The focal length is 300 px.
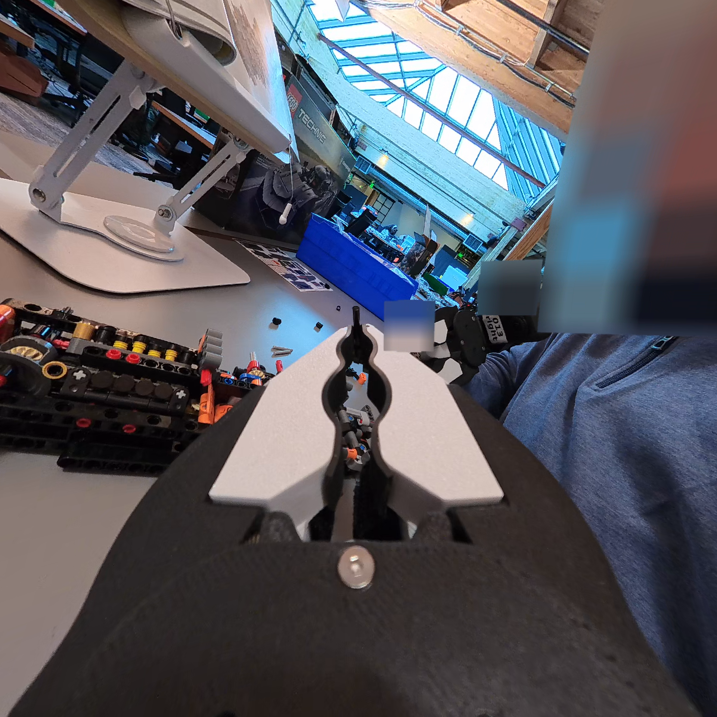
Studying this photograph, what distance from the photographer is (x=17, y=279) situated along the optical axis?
195 mm

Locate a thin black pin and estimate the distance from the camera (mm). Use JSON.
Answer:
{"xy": [356, 315], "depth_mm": 145}

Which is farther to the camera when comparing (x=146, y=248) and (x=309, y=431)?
(x=146, y=248)

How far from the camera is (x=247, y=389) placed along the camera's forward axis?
186mm

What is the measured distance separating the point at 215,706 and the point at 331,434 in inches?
1.89

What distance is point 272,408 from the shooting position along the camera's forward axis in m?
0.09

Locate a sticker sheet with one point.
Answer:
(287, 267)

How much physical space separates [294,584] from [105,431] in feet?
0.46

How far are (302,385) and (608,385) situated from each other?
287mm

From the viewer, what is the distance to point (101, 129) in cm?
22.3

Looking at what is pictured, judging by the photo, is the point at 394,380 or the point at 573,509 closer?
the point at 573,509

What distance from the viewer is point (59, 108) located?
3.17m

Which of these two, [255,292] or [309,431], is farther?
[255,292]

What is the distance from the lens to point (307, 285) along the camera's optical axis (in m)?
0.56

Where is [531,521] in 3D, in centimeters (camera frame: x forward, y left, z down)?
(5.9, -3.4, 3.2)

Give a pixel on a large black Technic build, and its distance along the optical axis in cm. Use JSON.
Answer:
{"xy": [108, 388], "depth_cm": 13.8}

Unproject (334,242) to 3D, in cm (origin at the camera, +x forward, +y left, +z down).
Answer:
(65.9, 5.4, -25.4)

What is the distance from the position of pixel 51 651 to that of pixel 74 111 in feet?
16.93

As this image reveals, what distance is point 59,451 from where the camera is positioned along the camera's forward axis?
0.440ft

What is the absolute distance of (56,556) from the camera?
0.11 meters
